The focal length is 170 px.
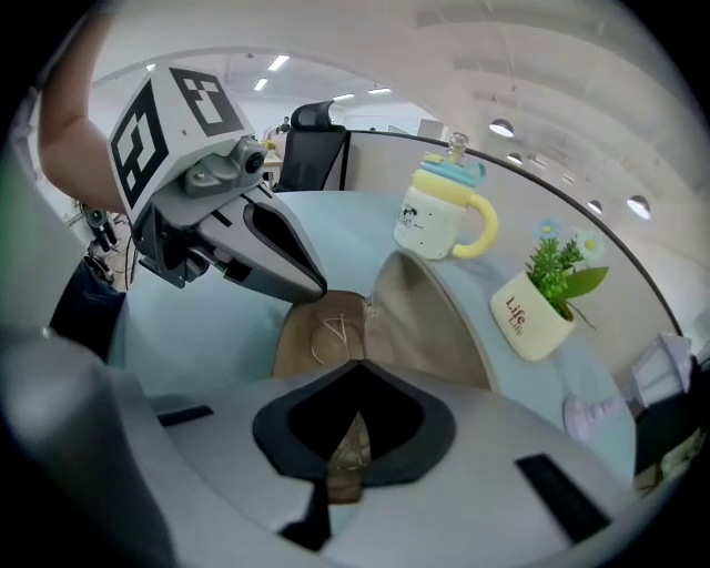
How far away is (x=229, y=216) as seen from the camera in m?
0.088

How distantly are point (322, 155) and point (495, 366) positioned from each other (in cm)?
104.2

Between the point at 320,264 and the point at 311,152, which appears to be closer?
the point at 320,264

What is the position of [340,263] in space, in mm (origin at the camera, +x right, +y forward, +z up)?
(-31, 242, 25)

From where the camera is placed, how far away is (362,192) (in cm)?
56.4

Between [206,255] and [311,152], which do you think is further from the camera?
[311,152]

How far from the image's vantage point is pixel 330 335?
14.4 centimetres

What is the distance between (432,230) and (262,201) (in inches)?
9.26

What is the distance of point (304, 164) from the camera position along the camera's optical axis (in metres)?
0.842

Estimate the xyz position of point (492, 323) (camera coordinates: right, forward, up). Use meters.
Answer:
(0.189, 0.203, -0.062)

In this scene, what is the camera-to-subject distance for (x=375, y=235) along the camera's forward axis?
1.067ft

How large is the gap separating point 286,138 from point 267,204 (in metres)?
1.248

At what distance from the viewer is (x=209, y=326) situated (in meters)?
0.134

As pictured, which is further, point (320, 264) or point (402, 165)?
point (402, 165)

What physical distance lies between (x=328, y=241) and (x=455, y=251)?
22.0cm

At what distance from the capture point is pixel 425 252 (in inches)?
10.97

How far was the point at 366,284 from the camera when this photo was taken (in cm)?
21.8

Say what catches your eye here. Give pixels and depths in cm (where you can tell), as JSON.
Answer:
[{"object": "glasses case", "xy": [427, 323]}, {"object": "plant pot", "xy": [533, 316]}, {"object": "mug", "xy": [438, 223], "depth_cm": 24.2}]
